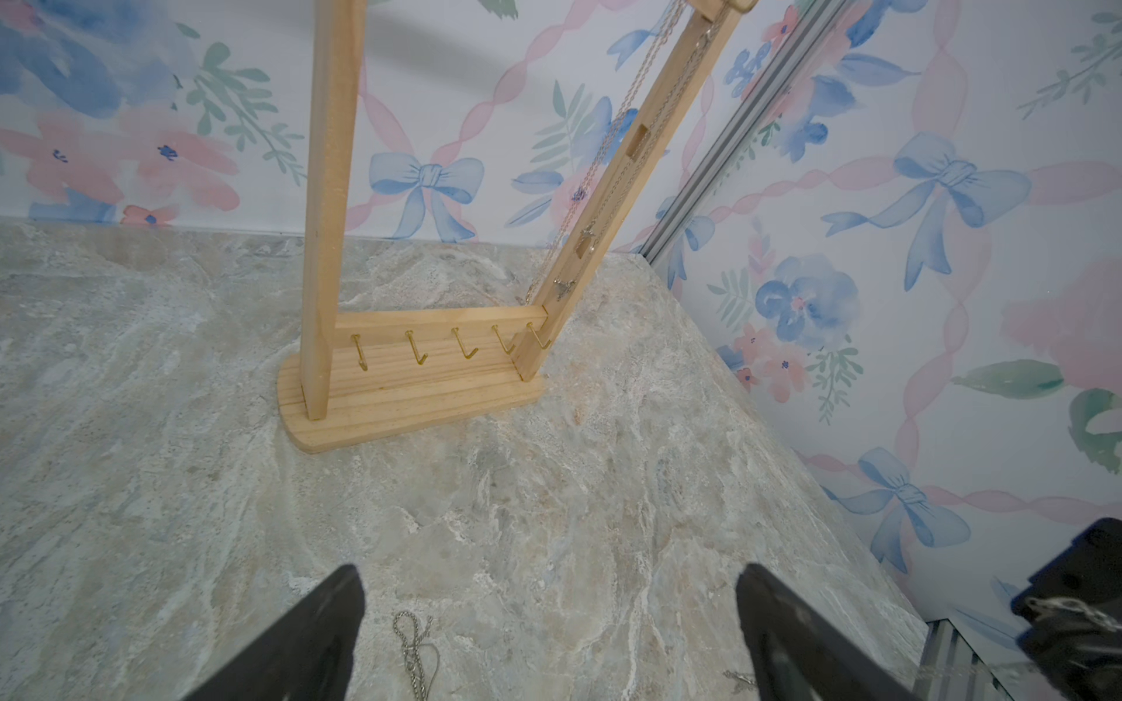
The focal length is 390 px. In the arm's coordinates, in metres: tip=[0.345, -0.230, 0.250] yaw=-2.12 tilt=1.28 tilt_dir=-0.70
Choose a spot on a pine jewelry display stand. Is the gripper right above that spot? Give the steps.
Pine jewelry display stand: pixel (383, 373)
Spot straight below the gripper: (392, 695)
Gap right in the image ≈ -0.071 m
Gap up in the image ≈ 0.217 m
Image right, in the arm's axes = (cos(yaw), sin(yaw)) = (cos(-2.12), sin(-2.12)) = (-0.522, -0.853)
Image up, in the arm's axes = (-sin(yaw), cos(yaw)) = (0.853, -0.522)
Move = gap right × image right + gap up × image up = -0.071 × (-0.522, -0.853) + 0.217 × (0.853, -0.522) = (0.222, -0.053) m
Target = tip + move = (0.345, -0.230) + (0.222, -0.053) = (0.567, -0.283) m
Length of the move = √(0.222² + (-0.053)²) = 0.228 m
Lined up (within 0.02 m)? 0.228 ≥ 0.02, so no
